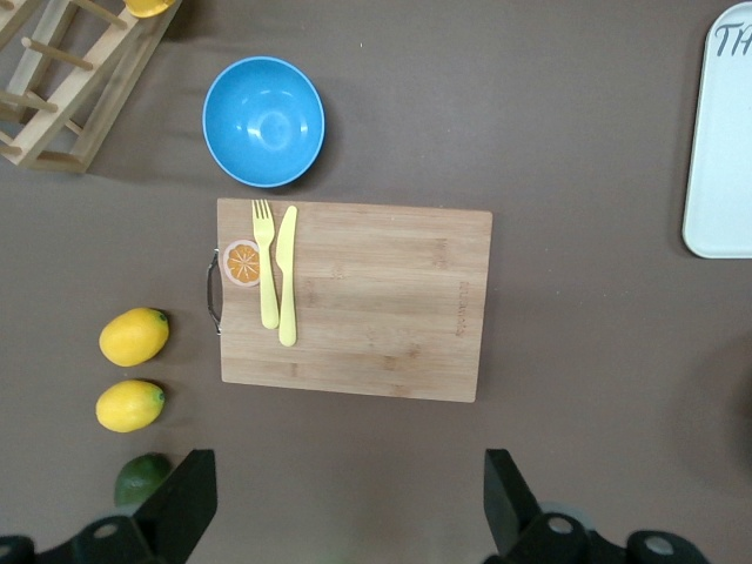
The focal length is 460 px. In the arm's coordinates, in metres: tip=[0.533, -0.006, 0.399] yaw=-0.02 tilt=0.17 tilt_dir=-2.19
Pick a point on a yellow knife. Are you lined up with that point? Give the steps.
Yellow knife: at (286, 237)
Going straight down, the gripper lands at: (403, 264)
Error right in the picture ≈ -0.141 m
Error up in the picture ≈ 0.032 m
Picture right, in the arm's axes = (cos(yaw), sin(yaw)) = (cos(-0.02), sin(-0.02)) = (1.000, -0.020)
Picture up, in the arm's axes = (-sin(yaw), cos(yaw)) = (0.020, 1.000)
Move = error right × picture right + error up × picture up = -0.141 × (1.000, -0.020) + 0.032 × (0.020, 1.000) = (-0.140, 0.035) m
Target = tip + move = (0.533, -0.006) + (-0.140, 0.035) = (0.393, 0.029) m
Length of the move = √((-0.140)² + 0.035²) = 0.144 m
Lined up (within 0.02 m)? 0.144 ≥ 0.02, so no
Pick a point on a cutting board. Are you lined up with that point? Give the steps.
Cutting board: at (390, 276)
Going straight down, the gripper lands at: (403, 264)
Error right in the picture ≈ -0.016 m
Error up in the picture ≈ -0.015 m
Picture right, in the arm's axes = (cos(yaw), sin(yaw)) = (cos(-0.02), sin(-0.02)) = (1.000, -0.020)
Picture up, in the arm's axes = (-sin(yaw), cos(yaw)) = (0.020, 1.000)
Move = error right × picture right + error up × picture up = -0.016 × (1.000, -0.020) + (-0.015) × (0.020, 1.000) = (-0.016, -0.015) m
Target = tip + move = (0.533, -0.006) + (-0.016, -0.015) = (0.517, -0.021) m
Length of the move = √((-0.016)² + (-0.015)²) = 0.022 m
Lined up (within 0.02 m)? 0.022 ≥ 0.02, so no
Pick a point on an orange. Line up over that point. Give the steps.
Orange: at (241, 253)
Going straight down, the gripper lands at: (403, 264)
Error right in the picture ≈ -0.197 m
Error up in the picture ≈ 0.014 m
Picture right, in the arm's axes = (cos(yaw), sin(yaw)) = (cos(-0.02), sin(-0.02)) = (1.000, -0.020)
Picture up, in the arm's axes = (-sin(yaw), cos(yaw)) = (0.020, 1.000)
Move = error right × picture right + error up × picture up = -0.197 × (1.000, -0.020) + 0.014 × (0.020, 1.000) = (-0.197, 0.018) m
Target = tip + move = (0.533, -0.006) + (-0.197, 0.018) = (0.336, 0.012) m
Length of the move = √((-0.197)² + 0.018²) = 0.198 m
Lined up to begin with (within 0.02 m)? 0.198 ≥ 0.02, so no
